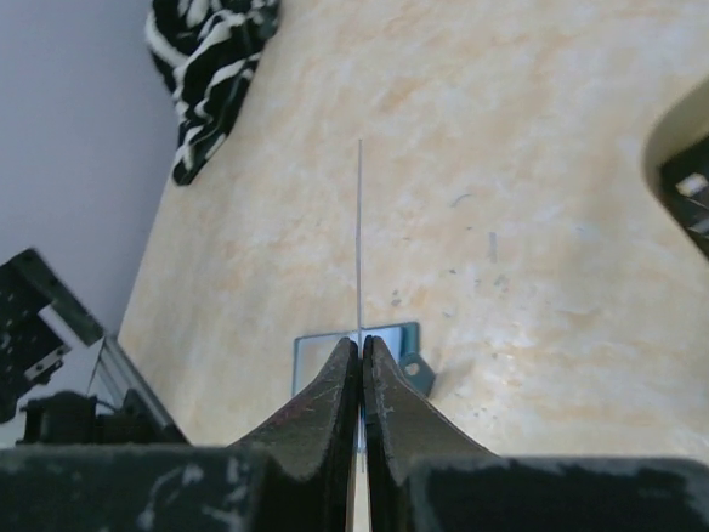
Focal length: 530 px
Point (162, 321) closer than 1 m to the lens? Yes
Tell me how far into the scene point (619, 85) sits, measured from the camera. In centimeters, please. 34 cm
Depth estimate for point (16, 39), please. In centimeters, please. 82 cm
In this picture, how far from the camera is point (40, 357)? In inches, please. 18 in
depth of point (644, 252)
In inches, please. 12 in
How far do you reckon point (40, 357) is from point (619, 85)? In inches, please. 20 in
